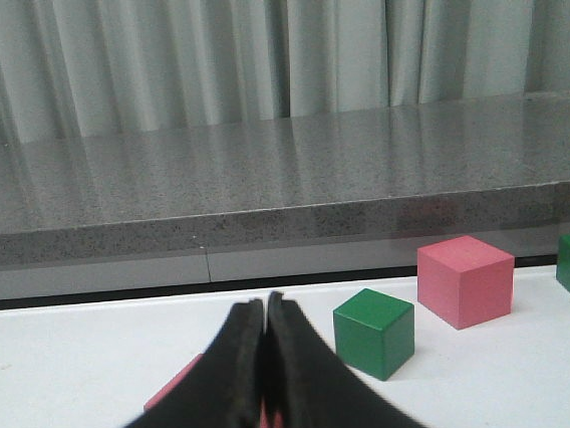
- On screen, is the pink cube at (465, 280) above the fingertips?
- Yes.
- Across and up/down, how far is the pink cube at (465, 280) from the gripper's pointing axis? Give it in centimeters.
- The in-plane displacement from the gripper axis to the pink cube at (465, 280) amounts to 17.9 cm right and 12.8 cm down.
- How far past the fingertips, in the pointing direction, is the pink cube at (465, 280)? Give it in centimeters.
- Approximately 28.6 cm.
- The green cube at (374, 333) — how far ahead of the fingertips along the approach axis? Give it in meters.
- Around 0.230 m to go.
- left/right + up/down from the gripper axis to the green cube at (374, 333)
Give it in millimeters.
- Move the gripper 90 mm right and 144 mm down.
